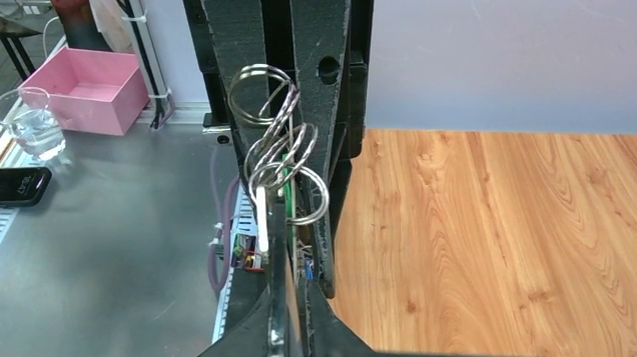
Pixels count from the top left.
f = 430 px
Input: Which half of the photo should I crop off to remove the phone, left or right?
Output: left
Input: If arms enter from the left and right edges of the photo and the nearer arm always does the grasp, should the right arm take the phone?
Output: no
